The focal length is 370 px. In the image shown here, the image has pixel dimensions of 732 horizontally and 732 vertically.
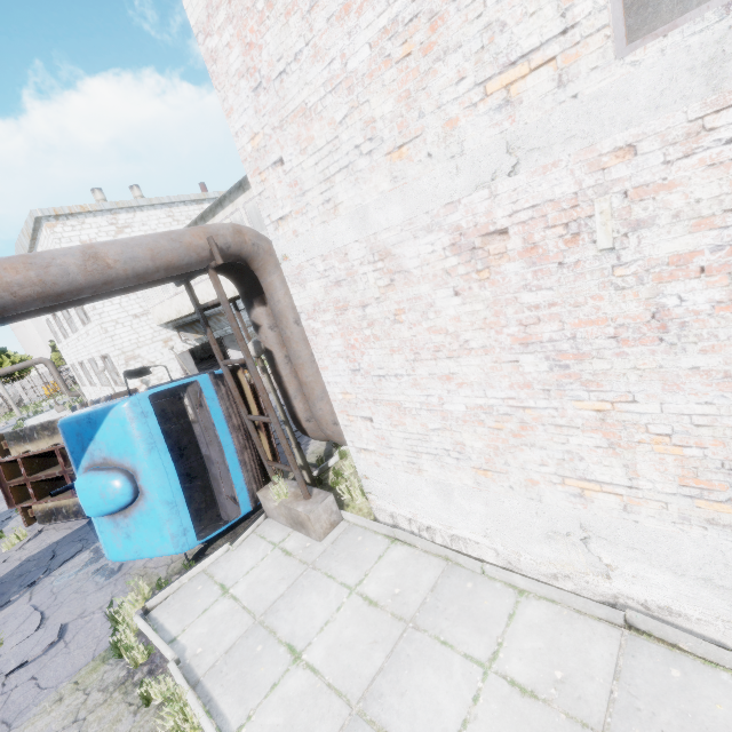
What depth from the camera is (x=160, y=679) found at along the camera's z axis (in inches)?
179

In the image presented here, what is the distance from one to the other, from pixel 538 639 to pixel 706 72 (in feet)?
15.8

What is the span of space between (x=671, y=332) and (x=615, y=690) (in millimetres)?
3173

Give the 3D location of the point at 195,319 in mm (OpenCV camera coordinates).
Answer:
(-10702, -2899, 22906)

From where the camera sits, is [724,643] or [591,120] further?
[724,643]

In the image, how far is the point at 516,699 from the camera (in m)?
3.38

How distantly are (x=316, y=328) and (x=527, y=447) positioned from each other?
3.11m

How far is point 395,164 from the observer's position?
344cm

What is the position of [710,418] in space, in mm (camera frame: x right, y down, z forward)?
(2506, 378, 2660)

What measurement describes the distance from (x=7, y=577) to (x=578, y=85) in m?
13.3

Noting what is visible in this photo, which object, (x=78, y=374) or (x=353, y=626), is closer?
(x=353, y=626)

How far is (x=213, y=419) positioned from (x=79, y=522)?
676cm

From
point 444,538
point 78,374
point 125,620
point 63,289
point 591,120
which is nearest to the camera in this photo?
point 591,120

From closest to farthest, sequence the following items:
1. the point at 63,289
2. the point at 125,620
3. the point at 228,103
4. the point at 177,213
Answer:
the point at 63,289
the point at 228,103
the point at 125,620
the point at 177,213

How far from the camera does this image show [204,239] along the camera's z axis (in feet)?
17.0

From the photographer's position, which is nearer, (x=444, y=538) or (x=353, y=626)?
(x=353, y=626)

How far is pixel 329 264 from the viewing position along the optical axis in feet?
14.9

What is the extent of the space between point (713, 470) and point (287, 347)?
557 cm

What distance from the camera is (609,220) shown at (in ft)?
8.45

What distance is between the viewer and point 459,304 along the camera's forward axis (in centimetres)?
360

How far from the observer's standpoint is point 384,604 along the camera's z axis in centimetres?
475

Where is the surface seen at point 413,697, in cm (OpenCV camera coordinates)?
(48, 333, 368)

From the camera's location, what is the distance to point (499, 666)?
3.70m
